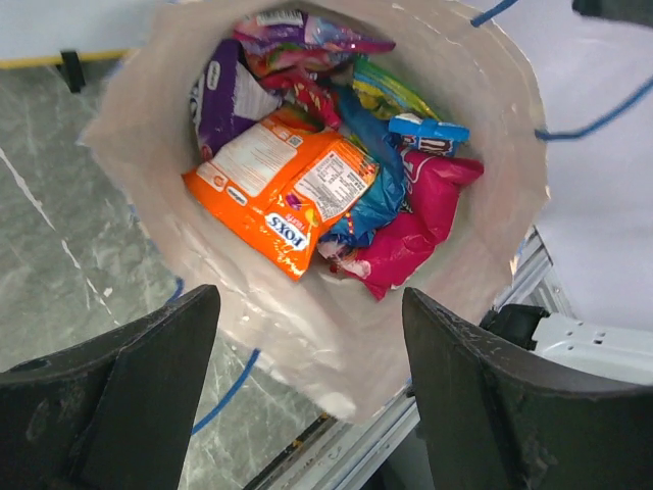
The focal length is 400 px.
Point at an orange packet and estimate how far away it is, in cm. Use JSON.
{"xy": [275, 189], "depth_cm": 35.3}
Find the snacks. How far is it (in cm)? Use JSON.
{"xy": [296, 184], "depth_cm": 35.8}
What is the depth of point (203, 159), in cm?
38.6
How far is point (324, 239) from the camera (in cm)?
39.3
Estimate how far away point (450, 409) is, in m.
0.094
